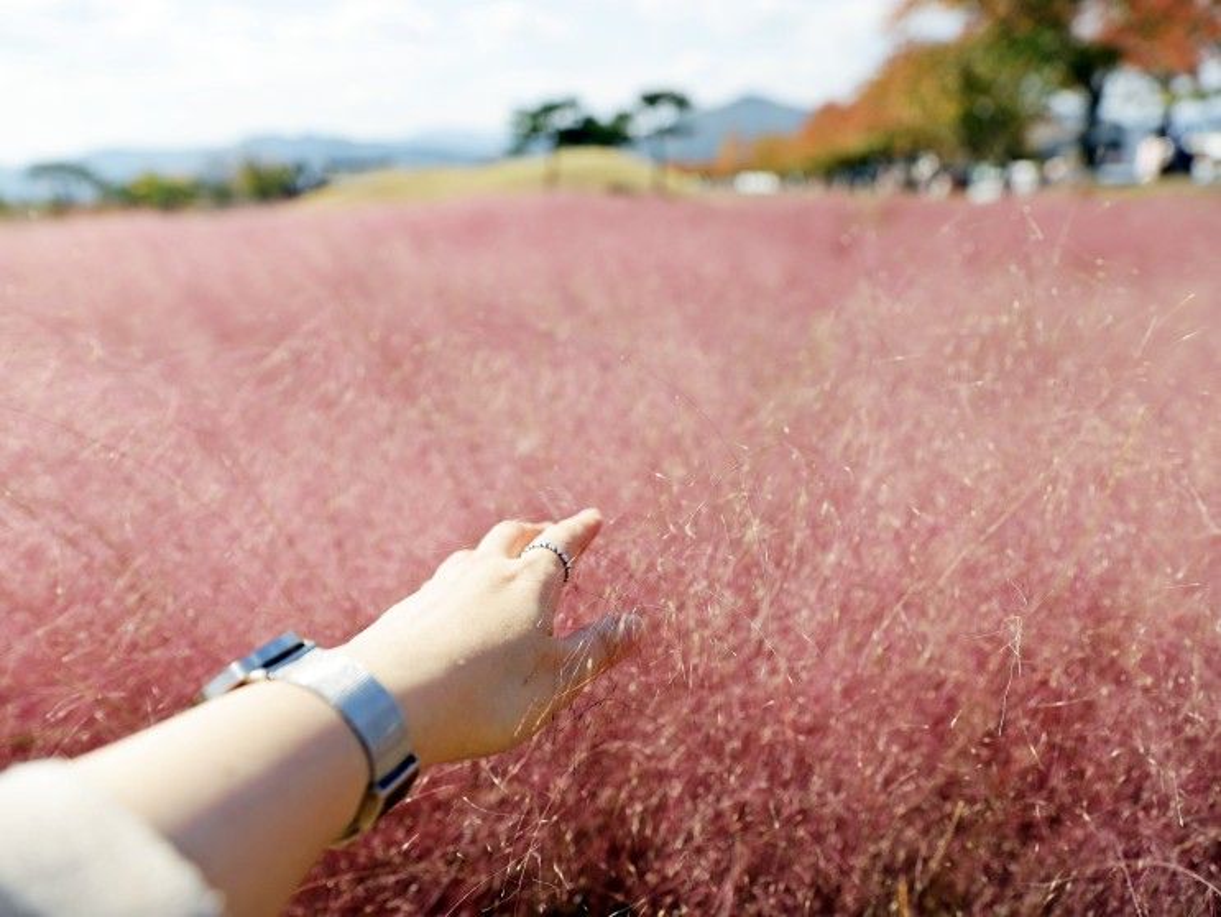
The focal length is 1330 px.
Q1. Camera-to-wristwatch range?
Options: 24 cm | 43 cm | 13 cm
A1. 43 cm

